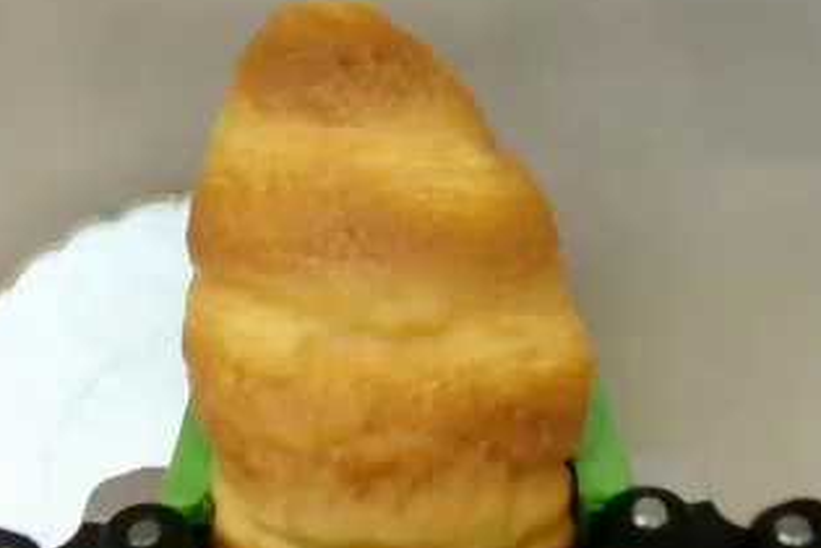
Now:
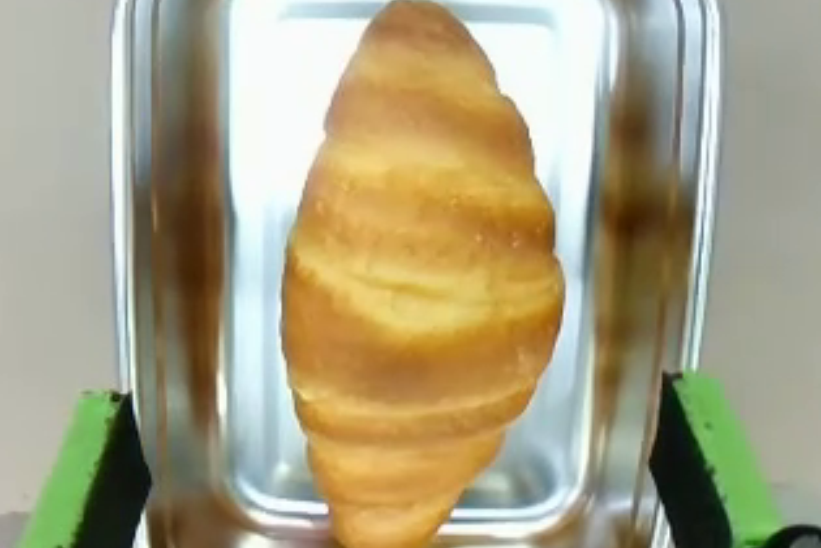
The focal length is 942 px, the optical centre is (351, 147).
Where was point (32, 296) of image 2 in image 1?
out of view
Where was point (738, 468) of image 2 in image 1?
on the gripper
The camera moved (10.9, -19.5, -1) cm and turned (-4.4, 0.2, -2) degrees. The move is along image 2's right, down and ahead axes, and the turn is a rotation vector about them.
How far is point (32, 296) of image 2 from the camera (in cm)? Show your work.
In image 1: out of view, so can't triangulate
Depth by eye ≈ 26.0 cm
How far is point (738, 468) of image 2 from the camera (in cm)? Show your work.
In image 1: it moves with the camera, so can't triangulate
Depth by eye ≈ 11.8 cm
